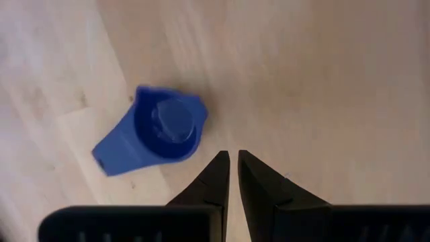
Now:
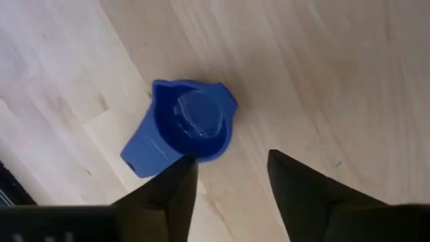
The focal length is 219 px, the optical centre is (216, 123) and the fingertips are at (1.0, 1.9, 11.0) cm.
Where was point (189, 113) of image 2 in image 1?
[165, 118]
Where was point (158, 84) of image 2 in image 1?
[142, 89]
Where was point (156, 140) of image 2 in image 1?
[130, 140]
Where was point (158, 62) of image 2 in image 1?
[143, 70]
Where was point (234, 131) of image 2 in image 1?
[202, 138]
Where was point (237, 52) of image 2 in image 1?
[212, 72]
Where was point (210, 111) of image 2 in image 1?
[183, 119]
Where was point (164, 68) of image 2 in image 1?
[147, 76]
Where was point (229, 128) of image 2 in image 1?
[198, 135]
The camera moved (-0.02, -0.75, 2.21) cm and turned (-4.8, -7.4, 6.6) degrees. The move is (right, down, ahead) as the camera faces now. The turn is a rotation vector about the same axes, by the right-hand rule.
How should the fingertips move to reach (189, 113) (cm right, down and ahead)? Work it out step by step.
Match in image 1: (165, 118)
Lens distortion: small
Without the rotation = (165, 118) rotated by (4.8, 7.4, -6.6) degrees = (193, 104)
Disparity in y = 104 - 113 = -9 px, too small to triangulate
Depth ≈ 14.1 cm
Right of the camera = (x - centre x) · depth / focal length = (189 - 216) · 14.1 / 219 = -1.7 cm
Down from the camera = (y - centre y) · depth / focal length = (113 - 123) · 14.1 / 219 = -0.6 cm
Offset = (right, down, depth) - fingertips = (-1.7, -0.6, 14.1) - (1.0, 1.9, 11.0) = (-2.7, -2.5, 3.1) cm
Would the fingertips close on that exact spot? no
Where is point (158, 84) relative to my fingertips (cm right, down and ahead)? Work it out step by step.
Match in image 1: (142, 89)
Lens distortion: small
Without the rotation = (142, 89) rotated by (4.8, 7.4, -6.6) degrees = (167, 79)
Disparity in x = 167 - 158 = 9 px, too small to triangulate
Depth ≈ 12.6 cm
Right of the camera = (x - centre x) · depth / focal length = (158 - 216) · 12.6 / 219 = -3.3 cm
Down from the camera = (y - centre y) · depth / focal length = (84 - 123) · 12.6 / 219 = -2.2 cm
Offset = (right, down, depth) - fingertips = (-3.3, -2.2, 12.6) - (1.0, 1.9, 11.0) = (-4.3, -4.1, 1.6) cm
Would the fingertips close on that exact spot? no
